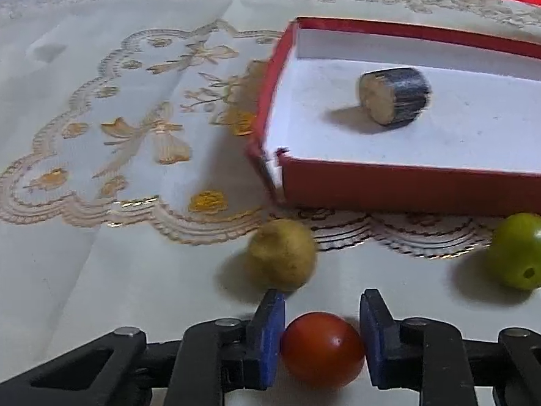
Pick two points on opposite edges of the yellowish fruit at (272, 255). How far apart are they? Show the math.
True size ≈ 2.8 cm
Edge pixels: (246, 255), (316, 255)
Size in the image = 316 − 246 = 70 px
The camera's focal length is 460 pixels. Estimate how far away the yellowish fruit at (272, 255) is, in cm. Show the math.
Depth = focal length × true size / size in the image = 460 × 2.8 / 70 = 18.4 cm
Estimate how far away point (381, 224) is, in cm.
22.1
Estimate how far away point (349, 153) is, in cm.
26.4
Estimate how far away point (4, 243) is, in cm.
19.0
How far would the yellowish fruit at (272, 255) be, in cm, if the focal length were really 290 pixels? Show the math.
Depth = focal length × true size / size in the image = 290 × 2.8 / 70 = 11.6 cm
